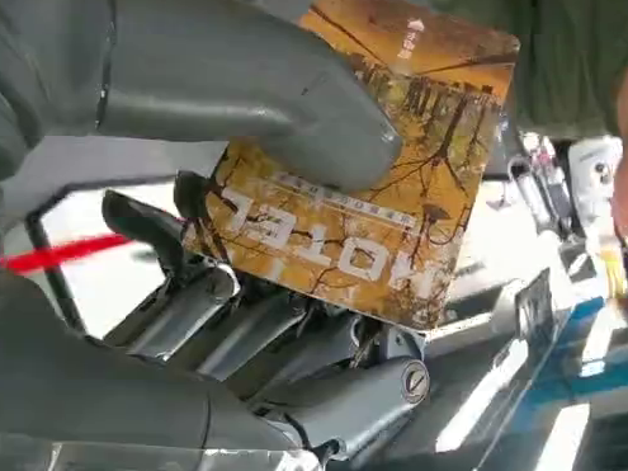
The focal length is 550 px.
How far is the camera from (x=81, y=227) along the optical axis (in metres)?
3.52

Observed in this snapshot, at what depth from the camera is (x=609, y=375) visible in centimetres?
353.3

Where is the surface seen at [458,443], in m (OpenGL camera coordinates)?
(0.942, -1.357, -3.413)

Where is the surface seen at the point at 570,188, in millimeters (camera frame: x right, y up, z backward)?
(859, 158, -1751)

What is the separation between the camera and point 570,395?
12.132 feet

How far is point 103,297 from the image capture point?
3.36 meters

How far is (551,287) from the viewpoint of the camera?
201.65 inches

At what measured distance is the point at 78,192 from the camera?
3489mm

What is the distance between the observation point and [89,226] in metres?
3.50

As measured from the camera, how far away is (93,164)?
10.611 feet

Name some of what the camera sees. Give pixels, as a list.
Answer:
- yellow-brown hotel card (418, 187)
